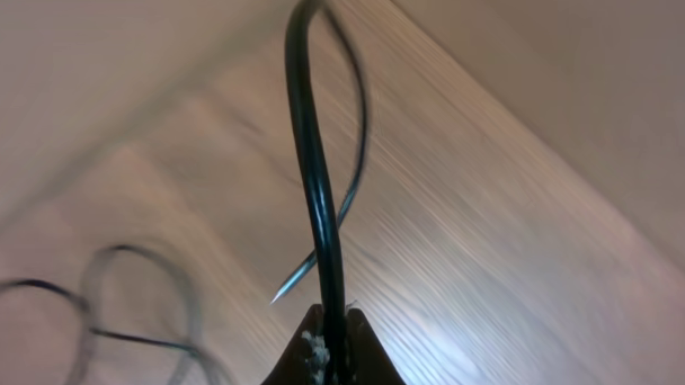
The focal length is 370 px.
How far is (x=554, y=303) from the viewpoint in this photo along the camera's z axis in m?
0.414

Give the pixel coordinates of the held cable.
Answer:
[316,184]

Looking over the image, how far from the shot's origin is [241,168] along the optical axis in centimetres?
45.1

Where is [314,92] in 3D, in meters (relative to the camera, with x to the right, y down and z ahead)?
(-0.036, -0.131, 0.482)

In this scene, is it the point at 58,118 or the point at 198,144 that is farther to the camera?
the point at 198,144

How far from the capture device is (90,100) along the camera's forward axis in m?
0.380

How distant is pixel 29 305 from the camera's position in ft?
1.321

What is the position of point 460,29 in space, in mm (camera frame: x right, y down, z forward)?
(148, -204, 459)

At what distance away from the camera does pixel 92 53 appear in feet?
1.126

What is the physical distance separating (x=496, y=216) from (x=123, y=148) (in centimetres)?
46.8

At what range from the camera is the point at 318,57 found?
496mm

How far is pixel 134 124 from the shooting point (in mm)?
454

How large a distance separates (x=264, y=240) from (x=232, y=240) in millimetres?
37

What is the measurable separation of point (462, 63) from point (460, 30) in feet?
0.152

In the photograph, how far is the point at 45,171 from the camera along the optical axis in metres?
0.407

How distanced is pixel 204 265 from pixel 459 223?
302 millimetres

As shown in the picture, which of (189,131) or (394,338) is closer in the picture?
(394,338)
